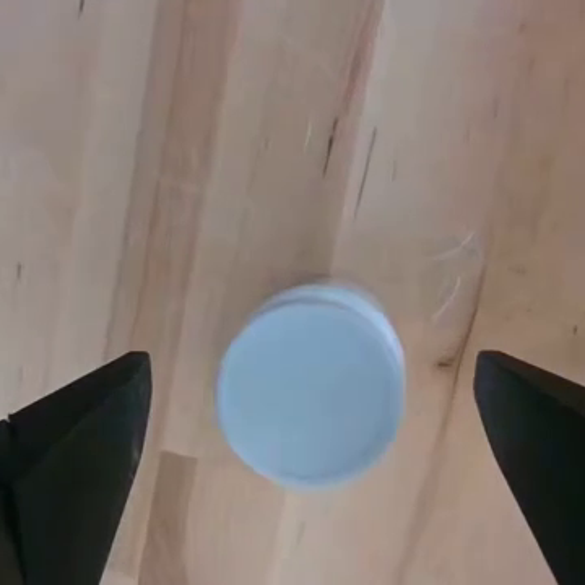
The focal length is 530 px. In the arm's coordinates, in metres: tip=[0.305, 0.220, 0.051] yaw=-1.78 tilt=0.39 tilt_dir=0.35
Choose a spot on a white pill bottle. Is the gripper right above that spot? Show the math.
White pill bottle: at (311, 384)
Spot straight below the gripper: (329, 380)
Error right in the image ≈ -0.001 m
Error up in the image ≈ 0.002 m
Image right, in the arm's axes = (cos(yaw), sin(yaw)) = (cos(-1.78), sin(-1.78)) = (-0.208, -0.978)
Image up, in the arm's axes = (-sin(yaw), cos(yaw)) = (0.978, -0.208)
Move = error right · image right + error up · image up = -0.001 · (-0.208, -0.978) + 0.002 · (0.978, -0.208) = (0.002, 0.001) m
Goal = tip + move = (0.305, 0.220) + (0.002, 0.001) = (0.307, 0.221) m
Distance to move = √(0.002² + 0.001²) = 0.002 m
Lined up (within 0.02 m)? 0.002 < 0.02, so yes
